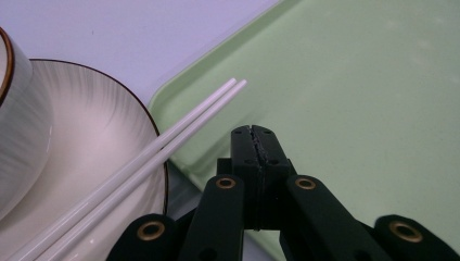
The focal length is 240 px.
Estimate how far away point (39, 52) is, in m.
0.199
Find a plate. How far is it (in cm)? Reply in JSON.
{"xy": [348, 64], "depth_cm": 19.7}
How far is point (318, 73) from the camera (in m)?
0.191
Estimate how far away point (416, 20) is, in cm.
23.0
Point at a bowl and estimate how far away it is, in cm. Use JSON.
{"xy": [104, 128], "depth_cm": 14.9}
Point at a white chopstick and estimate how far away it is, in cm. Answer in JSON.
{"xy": [33, 249], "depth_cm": 11.7}
